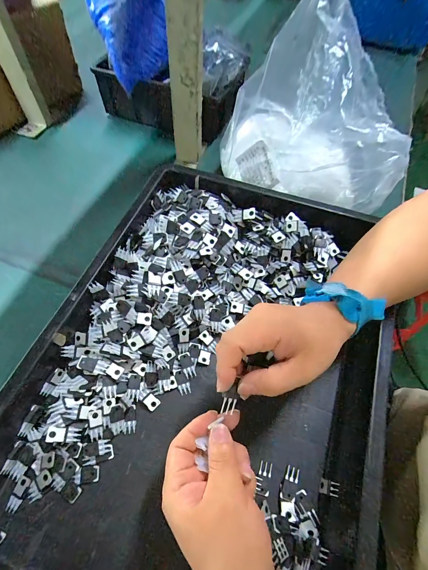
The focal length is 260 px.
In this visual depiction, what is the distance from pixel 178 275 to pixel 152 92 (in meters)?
0.47

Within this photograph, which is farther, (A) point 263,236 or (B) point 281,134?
(B) point 281,134

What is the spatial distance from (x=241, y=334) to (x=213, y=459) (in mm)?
103

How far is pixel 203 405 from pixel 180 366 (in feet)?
0.19

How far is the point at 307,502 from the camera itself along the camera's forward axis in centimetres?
25.1

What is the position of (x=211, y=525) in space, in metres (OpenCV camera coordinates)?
(-0.001, 0.167, 0.153)

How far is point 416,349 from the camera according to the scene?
1.23 metres

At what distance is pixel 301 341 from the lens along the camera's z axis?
205 millimetres

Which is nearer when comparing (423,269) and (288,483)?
(288,483)

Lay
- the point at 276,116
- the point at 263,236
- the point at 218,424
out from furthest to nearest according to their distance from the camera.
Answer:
the point at 276,116, the point at 263,236, the point at 218,424

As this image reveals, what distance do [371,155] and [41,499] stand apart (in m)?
0.56

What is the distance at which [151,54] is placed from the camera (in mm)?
591

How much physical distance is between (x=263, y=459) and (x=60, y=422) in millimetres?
233

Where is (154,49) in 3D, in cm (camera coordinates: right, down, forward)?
(-11.4, -42.8, 58.4)

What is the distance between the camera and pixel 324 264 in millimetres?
403

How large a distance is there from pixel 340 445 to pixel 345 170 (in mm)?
362

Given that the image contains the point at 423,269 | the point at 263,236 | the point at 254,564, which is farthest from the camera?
the point at 263,236

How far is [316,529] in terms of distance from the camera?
23.4 cm

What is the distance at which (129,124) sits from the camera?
69.3cm

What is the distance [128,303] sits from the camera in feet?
1.04

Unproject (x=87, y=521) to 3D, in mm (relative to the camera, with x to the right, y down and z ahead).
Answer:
(-133, 251, 231)

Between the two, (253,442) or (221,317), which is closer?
(253,442)

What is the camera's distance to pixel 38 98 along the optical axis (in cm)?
62.5
